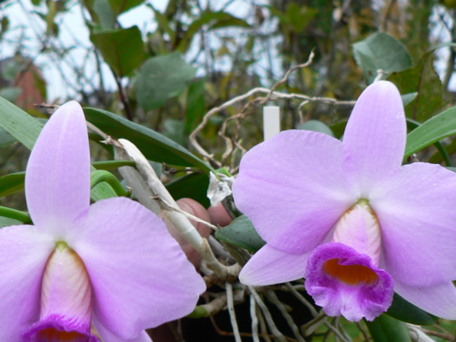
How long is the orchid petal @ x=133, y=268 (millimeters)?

about 48 mm

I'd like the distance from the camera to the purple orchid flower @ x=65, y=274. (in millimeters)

about 231 mm

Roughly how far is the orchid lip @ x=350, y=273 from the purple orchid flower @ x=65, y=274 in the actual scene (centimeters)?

about 10.7 cm

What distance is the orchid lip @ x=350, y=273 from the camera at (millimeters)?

about 245 mm

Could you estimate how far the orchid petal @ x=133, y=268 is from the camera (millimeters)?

about 227 mm

